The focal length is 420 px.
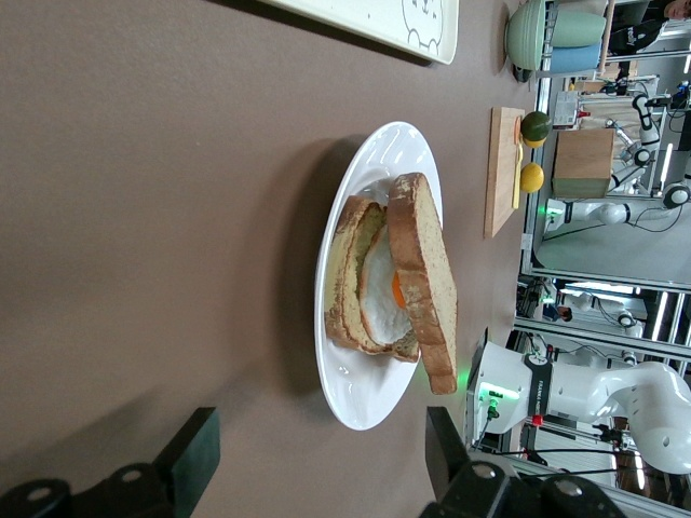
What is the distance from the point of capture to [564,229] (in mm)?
2455

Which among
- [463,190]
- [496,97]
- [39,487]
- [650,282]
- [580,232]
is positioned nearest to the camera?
[39,487]

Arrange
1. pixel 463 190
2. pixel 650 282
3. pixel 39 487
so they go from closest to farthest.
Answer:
pixel 39 487
pixel 463 190
pixel 650 282

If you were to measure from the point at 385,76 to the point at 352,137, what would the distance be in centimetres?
7.5

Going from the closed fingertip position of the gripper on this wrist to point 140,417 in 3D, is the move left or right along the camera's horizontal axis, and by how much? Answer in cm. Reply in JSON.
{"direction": "left", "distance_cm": 7.3}

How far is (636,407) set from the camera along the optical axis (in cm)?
76.7

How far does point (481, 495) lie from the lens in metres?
0.10

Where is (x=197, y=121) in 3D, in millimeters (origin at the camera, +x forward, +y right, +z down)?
(175, -64, -60)

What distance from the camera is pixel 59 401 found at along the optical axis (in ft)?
0.45

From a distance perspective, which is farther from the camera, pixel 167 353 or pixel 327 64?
pixel 327 64

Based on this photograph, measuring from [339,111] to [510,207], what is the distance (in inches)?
30.52

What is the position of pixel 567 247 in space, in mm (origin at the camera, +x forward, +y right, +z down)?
(2381, 1249, -92)

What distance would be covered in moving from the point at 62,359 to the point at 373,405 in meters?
0.23

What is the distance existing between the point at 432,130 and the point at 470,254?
30.5 centimetres

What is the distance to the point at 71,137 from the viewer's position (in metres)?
0.13

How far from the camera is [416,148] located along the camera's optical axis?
323 millimetres

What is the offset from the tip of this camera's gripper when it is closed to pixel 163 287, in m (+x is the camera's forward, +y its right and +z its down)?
(0.005, -0.065, -0.053)

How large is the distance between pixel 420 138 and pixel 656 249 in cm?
241.6

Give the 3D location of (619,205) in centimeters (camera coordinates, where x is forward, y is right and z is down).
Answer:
(226.6, 147.6, -31.8)

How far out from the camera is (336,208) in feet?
0.72

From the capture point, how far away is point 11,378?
125 millimetres

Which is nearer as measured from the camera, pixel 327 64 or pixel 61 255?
pixel 61 255

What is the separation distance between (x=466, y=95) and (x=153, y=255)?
20.27 inches

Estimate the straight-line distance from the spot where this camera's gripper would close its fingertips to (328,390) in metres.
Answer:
0.07

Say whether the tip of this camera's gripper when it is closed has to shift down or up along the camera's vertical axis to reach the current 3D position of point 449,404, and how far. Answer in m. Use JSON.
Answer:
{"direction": "down", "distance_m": 0.177}

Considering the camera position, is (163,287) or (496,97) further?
(496,97)

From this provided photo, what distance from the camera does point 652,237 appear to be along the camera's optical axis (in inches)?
87.51
